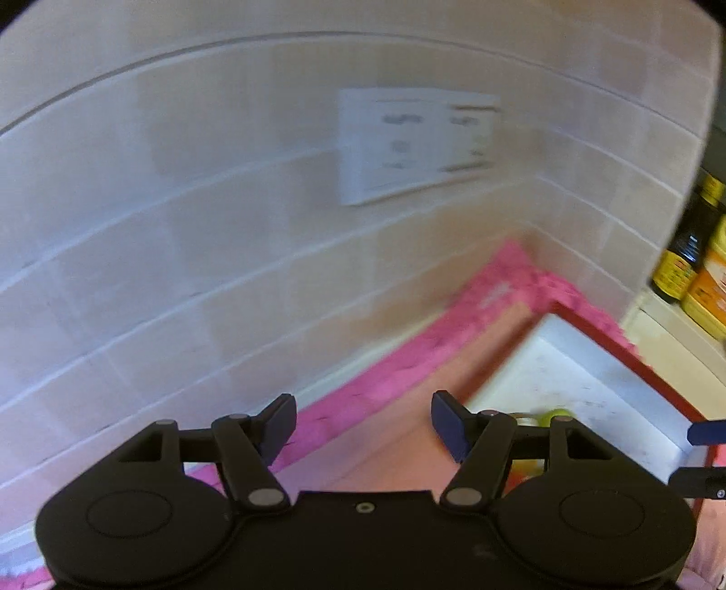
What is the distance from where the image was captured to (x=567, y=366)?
370 mm

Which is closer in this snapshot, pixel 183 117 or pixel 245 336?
pixel 183 117

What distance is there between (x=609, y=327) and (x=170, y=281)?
489 mm

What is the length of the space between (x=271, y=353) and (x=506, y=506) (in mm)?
250

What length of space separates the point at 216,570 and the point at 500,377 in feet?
1.164

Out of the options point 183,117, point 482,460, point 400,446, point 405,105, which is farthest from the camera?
point 400,446

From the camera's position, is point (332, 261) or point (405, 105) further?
point (332, 261)

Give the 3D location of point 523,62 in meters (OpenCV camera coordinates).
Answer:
(0.162, -0.256, 0.235)

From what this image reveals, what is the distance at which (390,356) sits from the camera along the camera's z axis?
37.1cm

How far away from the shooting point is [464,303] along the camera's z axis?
413 millimetres

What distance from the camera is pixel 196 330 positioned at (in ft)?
0.715

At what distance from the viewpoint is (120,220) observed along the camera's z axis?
0.143m

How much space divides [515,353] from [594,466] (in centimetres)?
29.8

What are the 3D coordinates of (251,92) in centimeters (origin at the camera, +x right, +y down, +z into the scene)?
(-6.0, -12.2, 14.5)

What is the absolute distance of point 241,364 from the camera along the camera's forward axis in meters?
0.266

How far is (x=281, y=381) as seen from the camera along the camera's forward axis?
12.24 inches

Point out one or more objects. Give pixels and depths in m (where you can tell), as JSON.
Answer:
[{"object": "dark bottle", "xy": [690, 254]}, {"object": "tiled wall", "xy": [181, 226], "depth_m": 0.170}, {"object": "yellow jug", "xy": [710, 295]}]

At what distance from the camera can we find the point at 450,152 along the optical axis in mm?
255
